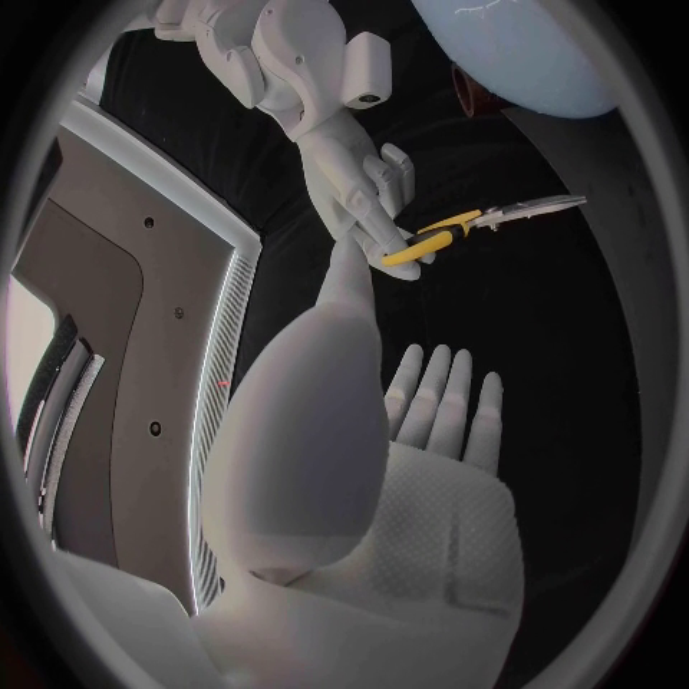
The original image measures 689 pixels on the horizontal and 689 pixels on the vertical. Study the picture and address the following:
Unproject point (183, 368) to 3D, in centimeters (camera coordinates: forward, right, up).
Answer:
(97.3, -103.1, -12.1)

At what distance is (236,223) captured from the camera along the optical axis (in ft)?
4.290

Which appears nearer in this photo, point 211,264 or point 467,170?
point 467,170

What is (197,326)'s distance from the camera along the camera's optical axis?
3.533ft

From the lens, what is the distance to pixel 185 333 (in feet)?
3.301

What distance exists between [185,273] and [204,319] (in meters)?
0.286

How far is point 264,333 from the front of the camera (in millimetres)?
1121

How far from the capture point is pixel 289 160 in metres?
1.048

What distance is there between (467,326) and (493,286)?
0.123 meters

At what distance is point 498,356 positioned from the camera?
403 millimetres

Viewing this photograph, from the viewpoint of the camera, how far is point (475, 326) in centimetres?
45.8

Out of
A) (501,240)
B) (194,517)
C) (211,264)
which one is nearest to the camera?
(501,240)

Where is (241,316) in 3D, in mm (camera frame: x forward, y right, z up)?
(1354, -795, 170)

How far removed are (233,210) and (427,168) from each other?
1401mm

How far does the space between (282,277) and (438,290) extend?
961 mm

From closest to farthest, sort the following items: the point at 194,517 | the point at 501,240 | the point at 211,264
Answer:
the point at 501,240 < the point at 194,517 < the point at 211,264

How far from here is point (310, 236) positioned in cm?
111.8

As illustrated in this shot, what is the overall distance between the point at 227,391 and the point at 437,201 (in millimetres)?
1471

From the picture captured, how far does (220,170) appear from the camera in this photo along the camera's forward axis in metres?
0.993

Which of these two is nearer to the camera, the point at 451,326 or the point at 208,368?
the point at 451,326

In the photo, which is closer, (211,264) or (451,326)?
(451,326)

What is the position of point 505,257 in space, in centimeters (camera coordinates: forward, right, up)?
(43.3, 46.1, 20.1)

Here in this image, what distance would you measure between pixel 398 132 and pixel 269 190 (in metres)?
0.943
